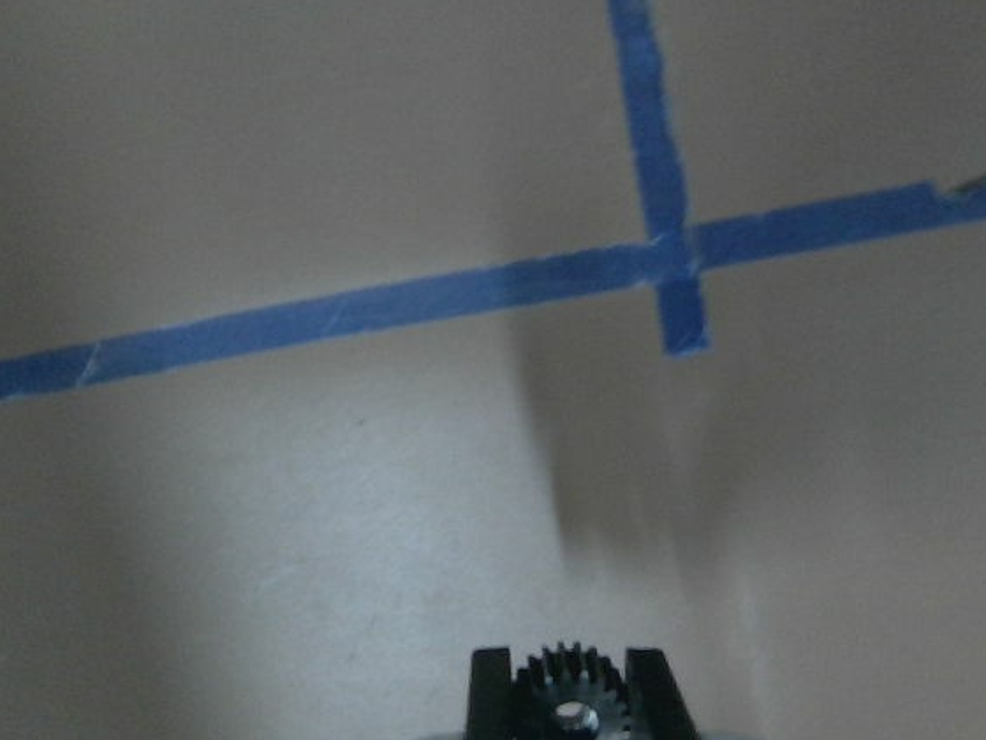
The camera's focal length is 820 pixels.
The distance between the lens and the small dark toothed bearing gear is 0.148 meters.
